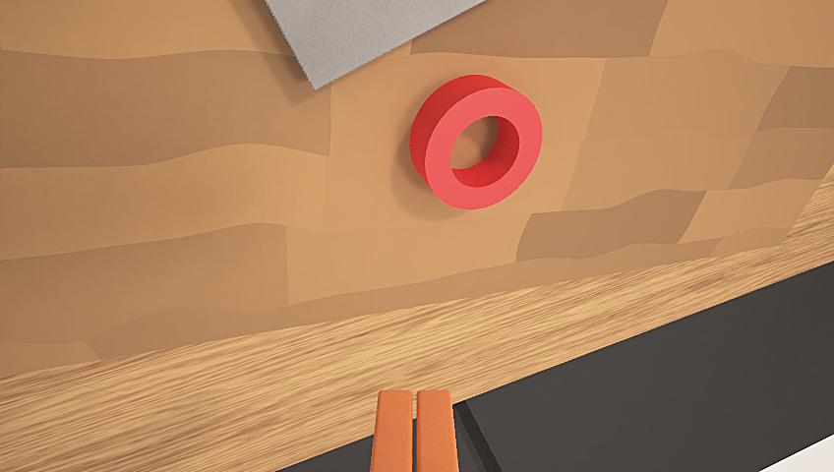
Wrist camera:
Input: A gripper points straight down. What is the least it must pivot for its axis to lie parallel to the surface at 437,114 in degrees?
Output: Roughly 1°.
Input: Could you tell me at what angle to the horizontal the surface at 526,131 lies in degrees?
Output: Roughly 0°.
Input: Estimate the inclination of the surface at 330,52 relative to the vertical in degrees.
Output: Roughly 90°.
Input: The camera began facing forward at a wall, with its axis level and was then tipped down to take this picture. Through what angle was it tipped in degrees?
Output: Roughly 50°.
